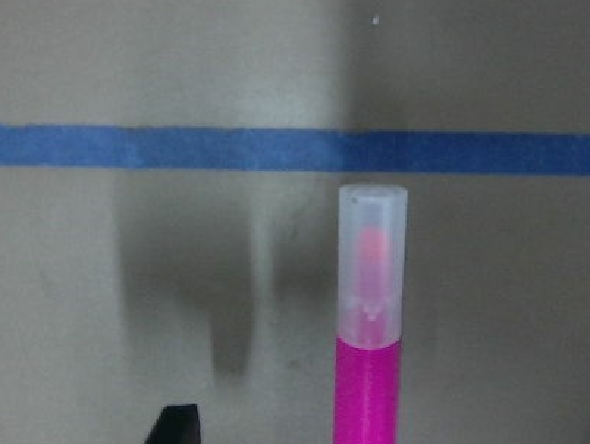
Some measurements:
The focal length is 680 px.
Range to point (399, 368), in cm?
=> 17.2
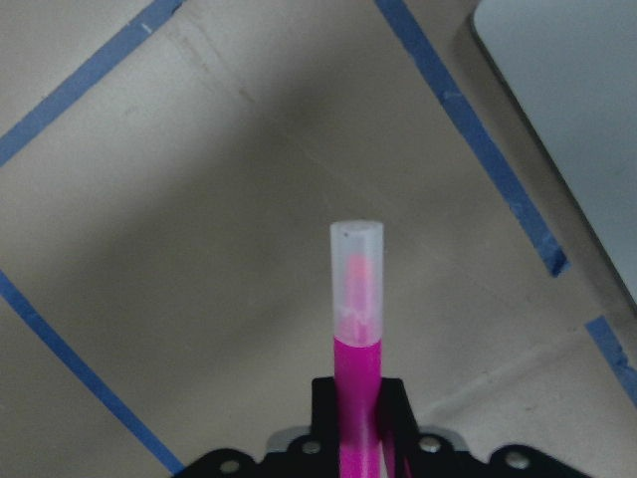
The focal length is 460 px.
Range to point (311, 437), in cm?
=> 11.7
